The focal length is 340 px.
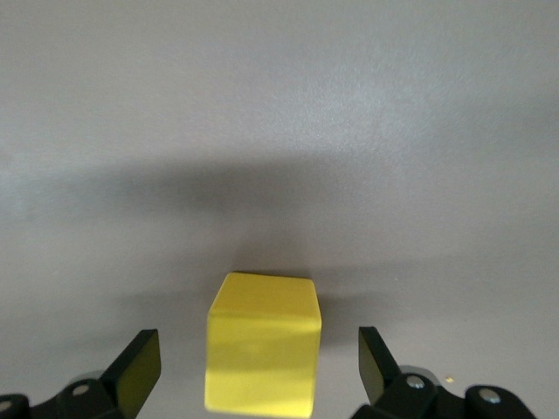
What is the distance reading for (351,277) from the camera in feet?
0.608

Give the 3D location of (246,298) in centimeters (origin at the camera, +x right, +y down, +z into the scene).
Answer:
(-1.6, 4.0, 15.5)

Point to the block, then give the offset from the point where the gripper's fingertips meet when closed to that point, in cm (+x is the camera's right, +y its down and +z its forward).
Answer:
(261,349), offset (0.2, -0.1, -2.1)

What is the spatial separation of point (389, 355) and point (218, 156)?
120 millimetres

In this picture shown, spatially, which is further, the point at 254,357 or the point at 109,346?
the point at 109,346

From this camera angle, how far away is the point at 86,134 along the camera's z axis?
17.5cm

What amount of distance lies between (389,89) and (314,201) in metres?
0.067

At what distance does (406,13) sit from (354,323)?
0.534ft

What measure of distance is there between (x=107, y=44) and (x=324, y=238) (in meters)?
0.148

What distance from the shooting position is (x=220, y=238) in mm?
183

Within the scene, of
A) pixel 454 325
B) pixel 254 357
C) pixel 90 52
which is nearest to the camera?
pixel 254 357

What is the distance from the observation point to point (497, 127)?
170 millimetres

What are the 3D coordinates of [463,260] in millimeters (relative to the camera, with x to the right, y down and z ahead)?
(99, 27, 182)

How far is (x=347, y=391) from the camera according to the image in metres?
0.198

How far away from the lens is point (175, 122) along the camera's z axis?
173 mm

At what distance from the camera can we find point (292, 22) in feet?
0.536

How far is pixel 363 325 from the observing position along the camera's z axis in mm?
190
